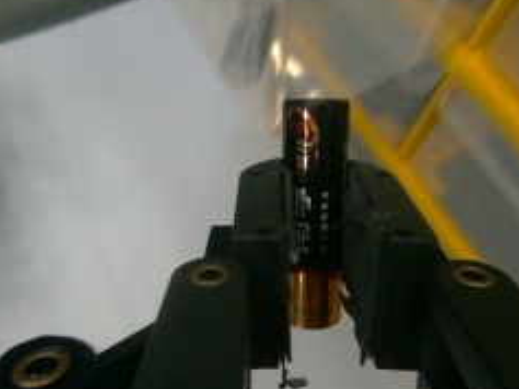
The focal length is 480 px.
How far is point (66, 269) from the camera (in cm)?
36.0
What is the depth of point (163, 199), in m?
0.388
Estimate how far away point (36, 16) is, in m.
1.213
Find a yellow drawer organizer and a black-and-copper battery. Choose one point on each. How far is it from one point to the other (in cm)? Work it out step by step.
Yellow drawer organizer: pixel (517, 36), depth ≈ 17.2 cm
Black-and-copper battery: pixel (314, 116), depth ≈ 8.6 cm
Gap in the image plane ≈ 9.2 cm
Depth gap = 17.2 - 8.6 = 8.6 cm
Straight-line distance = √(gap in the image plane² + depth gap²) = √(9.2² + 8.6²) = 12.6 cm
